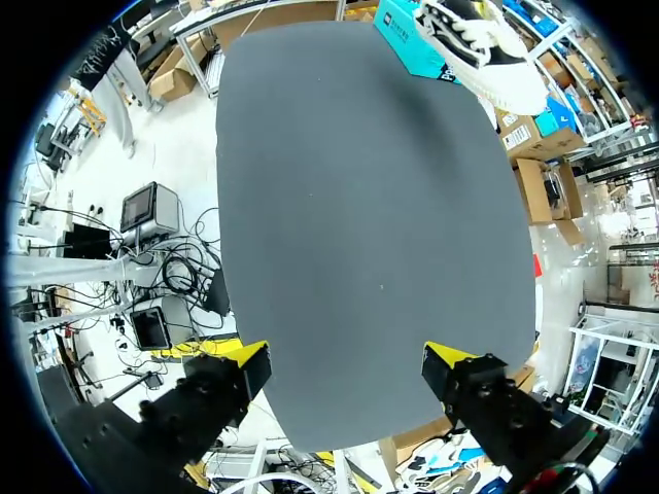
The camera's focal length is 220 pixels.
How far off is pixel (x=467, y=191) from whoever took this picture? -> 0.385 meters.
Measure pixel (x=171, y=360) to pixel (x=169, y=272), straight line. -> 0.629 meters.
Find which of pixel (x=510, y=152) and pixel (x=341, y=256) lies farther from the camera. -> Pixel (x=510, y=152).
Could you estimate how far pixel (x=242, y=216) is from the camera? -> 0.333 meters.
